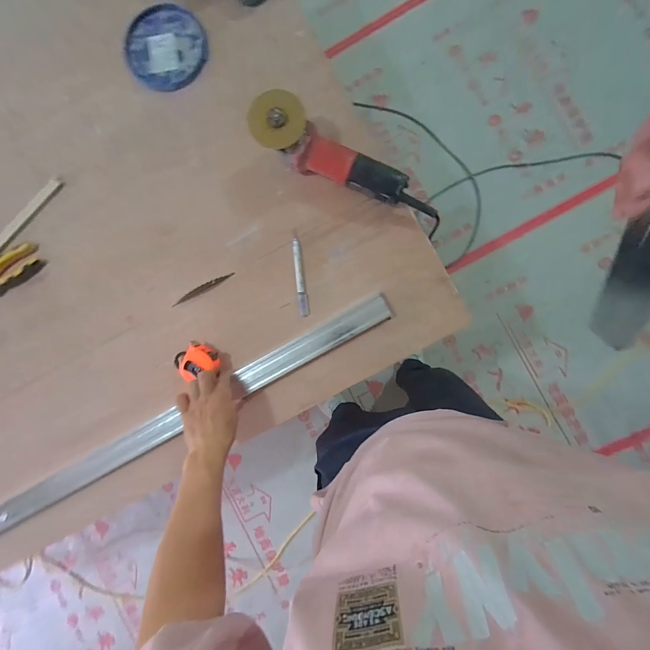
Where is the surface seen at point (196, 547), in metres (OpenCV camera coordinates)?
(-0.159, 0.276, 0.367)

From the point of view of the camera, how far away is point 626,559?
17.5cm

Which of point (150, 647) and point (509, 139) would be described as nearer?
point (150, 647)

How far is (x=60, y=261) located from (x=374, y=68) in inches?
53.80

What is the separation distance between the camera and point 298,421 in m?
1.31

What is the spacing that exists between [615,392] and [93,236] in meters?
1.71

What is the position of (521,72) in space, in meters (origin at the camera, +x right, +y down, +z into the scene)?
(0.738, -0.948, 1.249)

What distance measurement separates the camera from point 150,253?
0.60 metres

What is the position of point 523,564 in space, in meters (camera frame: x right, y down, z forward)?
(0.121, 0.148, 0.189)

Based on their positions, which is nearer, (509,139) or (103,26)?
(103,26)

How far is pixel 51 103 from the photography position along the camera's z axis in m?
0.77

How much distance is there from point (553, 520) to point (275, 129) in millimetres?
591

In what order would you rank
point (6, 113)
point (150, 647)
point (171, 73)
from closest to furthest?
1. point (150, 647)
2. point (171, 73)
3. point (6, 113)

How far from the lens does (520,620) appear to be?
0.16 m

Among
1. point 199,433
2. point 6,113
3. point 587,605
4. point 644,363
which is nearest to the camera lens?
point 587,605

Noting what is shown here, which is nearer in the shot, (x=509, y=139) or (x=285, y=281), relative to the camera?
(x=285, y=281)

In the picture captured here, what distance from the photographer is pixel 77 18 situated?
2.610 feet

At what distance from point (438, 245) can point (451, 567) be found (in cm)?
128.4

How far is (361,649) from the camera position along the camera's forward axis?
171mm

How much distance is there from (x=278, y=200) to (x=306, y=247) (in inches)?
4.11

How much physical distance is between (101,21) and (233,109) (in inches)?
23.26

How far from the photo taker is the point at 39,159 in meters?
0.76

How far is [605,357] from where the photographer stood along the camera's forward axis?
119.9 centimetres
